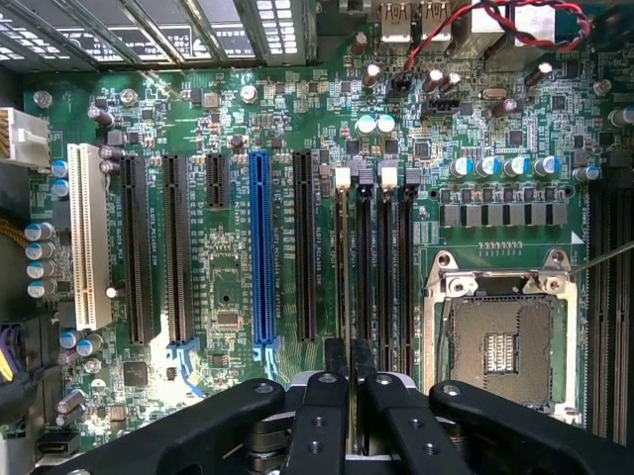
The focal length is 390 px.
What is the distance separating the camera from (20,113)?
17.1 cm

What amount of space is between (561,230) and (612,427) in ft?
0.343

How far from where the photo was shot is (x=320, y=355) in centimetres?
19.6

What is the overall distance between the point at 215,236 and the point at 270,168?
0.142 ft

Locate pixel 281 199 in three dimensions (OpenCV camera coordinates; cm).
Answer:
(-1.7, -2.1, 19.3)

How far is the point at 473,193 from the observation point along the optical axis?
0.191m

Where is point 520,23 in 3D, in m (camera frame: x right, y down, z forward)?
(0.084, -0.090, 0.159)

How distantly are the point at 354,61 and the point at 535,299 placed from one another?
0.147 meters

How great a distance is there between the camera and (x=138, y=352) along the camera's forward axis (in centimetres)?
19.7

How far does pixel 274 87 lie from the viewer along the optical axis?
7.46 inches

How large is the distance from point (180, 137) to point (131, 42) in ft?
0.176

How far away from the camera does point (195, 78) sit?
0.189 m

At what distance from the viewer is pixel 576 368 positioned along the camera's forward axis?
19.5 cm

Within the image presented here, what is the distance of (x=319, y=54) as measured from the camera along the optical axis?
0.619 ft

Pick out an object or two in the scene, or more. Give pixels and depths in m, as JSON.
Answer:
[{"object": "motherboard", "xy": [238, 129], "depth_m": 0.191}]
